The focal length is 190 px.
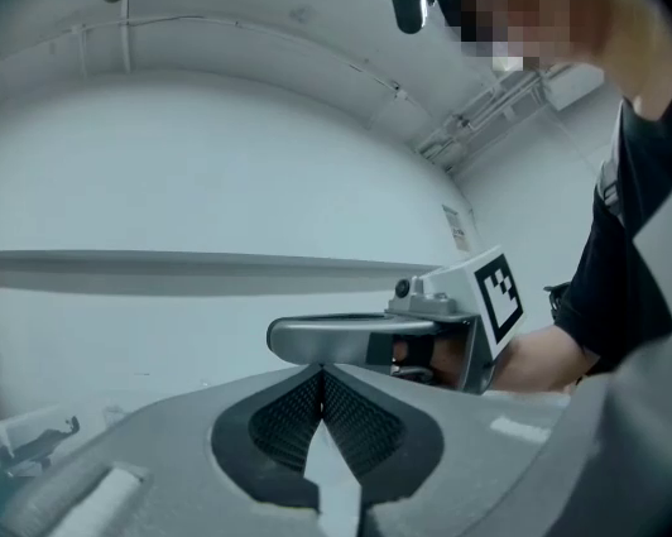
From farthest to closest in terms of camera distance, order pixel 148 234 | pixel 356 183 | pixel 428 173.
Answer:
pixel 428 173, pixel 356 183, pixel 148 234

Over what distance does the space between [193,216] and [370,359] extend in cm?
91.5

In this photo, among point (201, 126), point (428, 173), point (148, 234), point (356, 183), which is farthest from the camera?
point (428, 173)

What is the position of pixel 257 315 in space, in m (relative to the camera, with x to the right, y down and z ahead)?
(-0.376, 0.225, 0.853)

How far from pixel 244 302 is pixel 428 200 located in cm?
194.8

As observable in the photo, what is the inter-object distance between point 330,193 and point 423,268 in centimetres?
96.4

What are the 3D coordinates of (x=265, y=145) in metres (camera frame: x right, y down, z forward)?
(-0.419, -0.754, 1.006)

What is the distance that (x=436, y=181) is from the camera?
2187 millimetres

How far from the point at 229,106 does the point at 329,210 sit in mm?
1027

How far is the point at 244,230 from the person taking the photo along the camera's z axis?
2.626 ft

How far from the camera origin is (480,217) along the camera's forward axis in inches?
93.17

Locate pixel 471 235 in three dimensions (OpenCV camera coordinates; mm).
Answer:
(1818, -440, 2264)

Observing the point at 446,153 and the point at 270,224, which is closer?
the point at 270,224

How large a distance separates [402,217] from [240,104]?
1.484 metres

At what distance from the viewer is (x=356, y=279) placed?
3.998 feet

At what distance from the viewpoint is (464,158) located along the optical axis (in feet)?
7.681

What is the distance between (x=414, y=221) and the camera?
5.093 feet

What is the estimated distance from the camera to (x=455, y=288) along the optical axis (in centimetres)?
12.9

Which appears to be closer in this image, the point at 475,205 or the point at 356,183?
the point at 356,183

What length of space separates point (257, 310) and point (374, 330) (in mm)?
870

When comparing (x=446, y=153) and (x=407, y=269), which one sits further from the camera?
(x=446, y=153)

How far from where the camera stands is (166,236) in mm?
615

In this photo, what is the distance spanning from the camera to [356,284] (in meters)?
1.207
